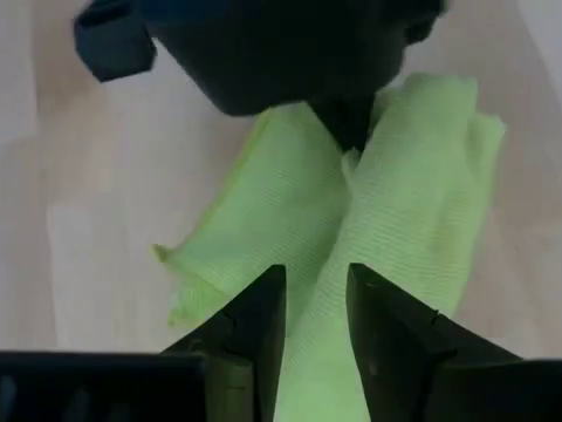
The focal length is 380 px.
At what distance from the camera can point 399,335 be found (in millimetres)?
68

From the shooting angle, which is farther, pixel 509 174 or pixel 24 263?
pixel 24 263

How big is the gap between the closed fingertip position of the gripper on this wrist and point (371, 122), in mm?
104

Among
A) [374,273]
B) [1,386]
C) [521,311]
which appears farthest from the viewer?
[521,311]

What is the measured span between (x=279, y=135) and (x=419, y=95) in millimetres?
74

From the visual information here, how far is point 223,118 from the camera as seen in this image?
0.218 meters

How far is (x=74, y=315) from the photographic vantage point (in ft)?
0.678

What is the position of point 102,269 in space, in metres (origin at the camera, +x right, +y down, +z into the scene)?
(-0.099, 0.032, 0.210)

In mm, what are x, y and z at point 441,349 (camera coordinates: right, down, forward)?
(26, 22, 60)

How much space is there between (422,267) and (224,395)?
0.449 ft

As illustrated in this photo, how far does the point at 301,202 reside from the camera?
198 mm

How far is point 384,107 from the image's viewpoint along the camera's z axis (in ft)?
0.597

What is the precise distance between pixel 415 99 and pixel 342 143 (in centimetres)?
4.3

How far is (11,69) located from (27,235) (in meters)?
0.115

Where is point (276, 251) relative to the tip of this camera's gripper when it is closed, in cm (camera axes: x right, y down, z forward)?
(-1.3, 0.0, 8.4)

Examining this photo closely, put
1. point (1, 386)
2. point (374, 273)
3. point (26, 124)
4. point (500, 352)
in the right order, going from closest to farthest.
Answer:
point (1, 386)
point (500, 352)
point (374, 273)
point (26, 124)

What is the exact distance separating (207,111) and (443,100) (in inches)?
4.97

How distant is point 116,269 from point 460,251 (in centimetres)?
17.6

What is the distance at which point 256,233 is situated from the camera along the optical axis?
0.649 ft

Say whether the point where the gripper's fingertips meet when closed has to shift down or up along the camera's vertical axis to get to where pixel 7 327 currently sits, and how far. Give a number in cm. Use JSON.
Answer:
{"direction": "down", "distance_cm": 4.5}

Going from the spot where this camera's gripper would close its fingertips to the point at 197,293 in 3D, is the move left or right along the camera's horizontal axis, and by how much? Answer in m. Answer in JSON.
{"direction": "left", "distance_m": 0.054}

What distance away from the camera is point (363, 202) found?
15.9 cm

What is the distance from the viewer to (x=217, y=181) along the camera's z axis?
0.210 meters

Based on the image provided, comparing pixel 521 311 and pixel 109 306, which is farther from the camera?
pixel 109 306

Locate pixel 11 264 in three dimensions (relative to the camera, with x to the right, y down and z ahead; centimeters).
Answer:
(-15.7, 3.1, 21.9)

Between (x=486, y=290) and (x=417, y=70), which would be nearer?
(x=486, y=290)

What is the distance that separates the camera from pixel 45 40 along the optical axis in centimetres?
25.1
